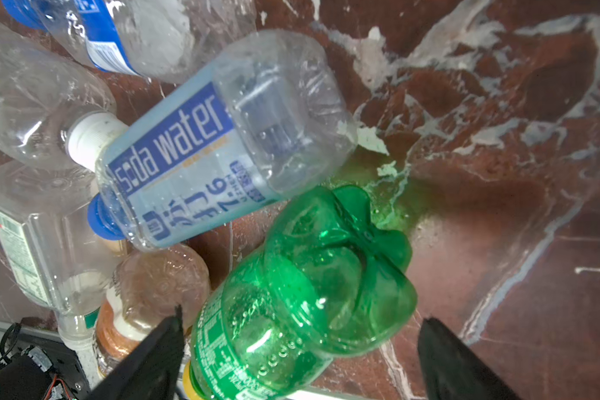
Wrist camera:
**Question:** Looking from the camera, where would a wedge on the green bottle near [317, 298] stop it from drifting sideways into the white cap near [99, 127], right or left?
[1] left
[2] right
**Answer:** 1

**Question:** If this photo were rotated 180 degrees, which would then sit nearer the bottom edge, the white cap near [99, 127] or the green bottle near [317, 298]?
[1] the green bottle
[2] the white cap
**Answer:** 2

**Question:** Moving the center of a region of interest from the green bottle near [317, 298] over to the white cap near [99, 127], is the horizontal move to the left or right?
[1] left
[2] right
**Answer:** 1

